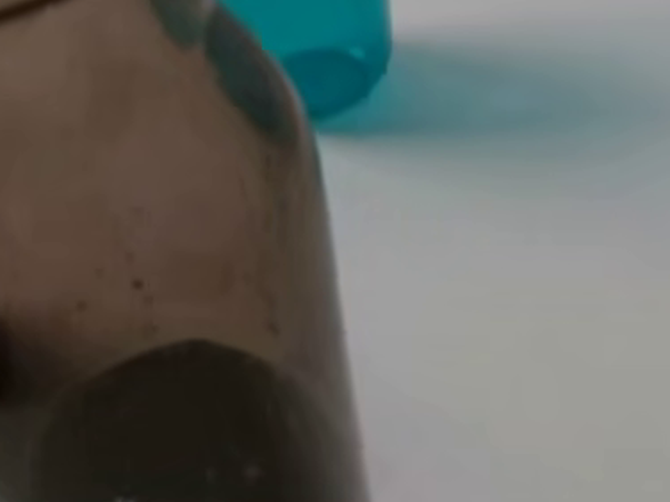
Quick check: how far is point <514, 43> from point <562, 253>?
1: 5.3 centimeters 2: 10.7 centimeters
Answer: 2
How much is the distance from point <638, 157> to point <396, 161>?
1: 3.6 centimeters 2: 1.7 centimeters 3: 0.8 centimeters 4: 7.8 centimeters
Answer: 4
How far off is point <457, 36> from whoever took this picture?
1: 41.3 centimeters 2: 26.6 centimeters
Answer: 1
